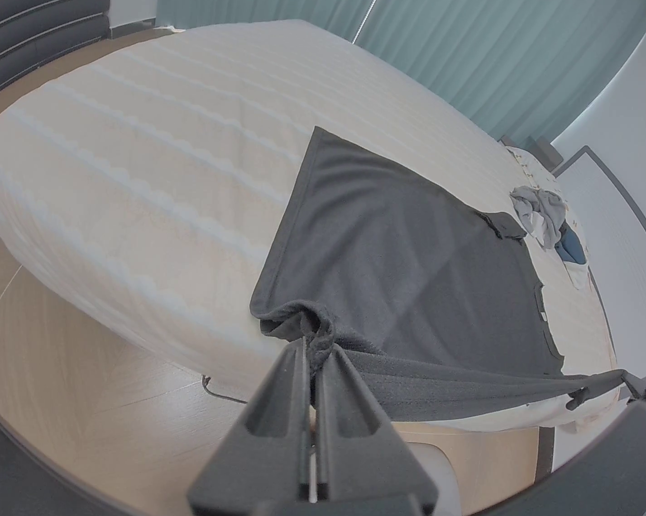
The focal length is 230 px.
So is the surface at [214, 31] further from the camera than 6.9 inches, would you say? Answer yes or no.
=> Yes
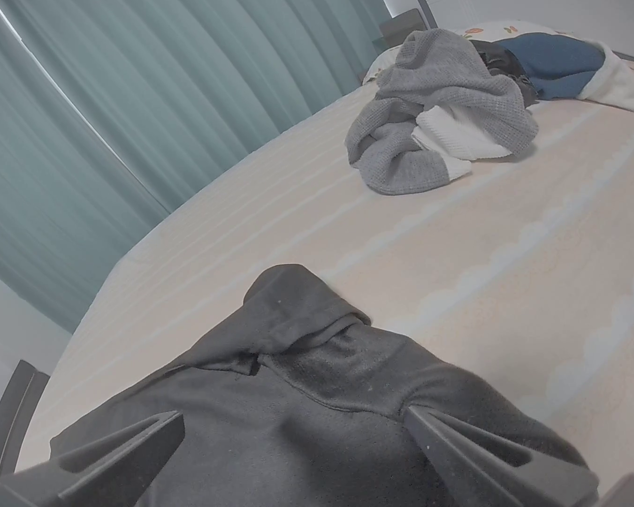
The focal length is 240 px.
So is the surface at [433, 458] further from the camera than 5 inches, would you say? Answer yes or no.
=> No
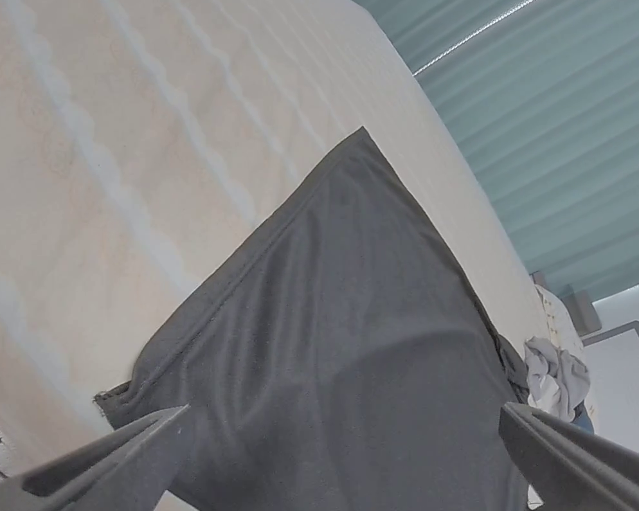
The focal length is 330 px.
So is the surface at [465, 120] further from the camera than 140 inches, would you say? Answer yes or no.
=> No
